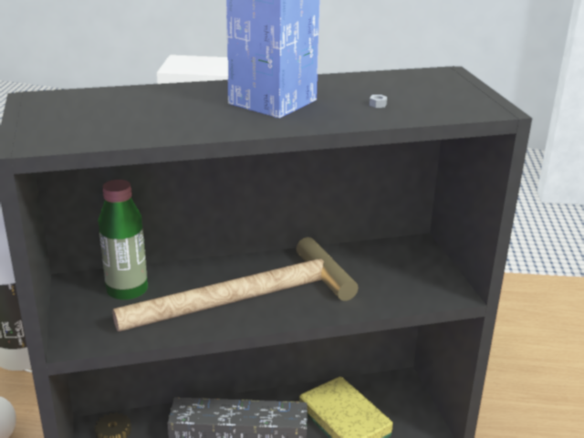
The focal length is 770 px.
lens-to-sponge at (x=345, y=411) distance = 1.044 meters.
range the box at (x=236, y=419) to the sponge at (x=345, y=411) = 0.149 meters.
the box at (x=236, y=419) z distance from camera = 1.006 meters.
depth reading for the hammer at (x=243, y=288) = 0.892 meters.
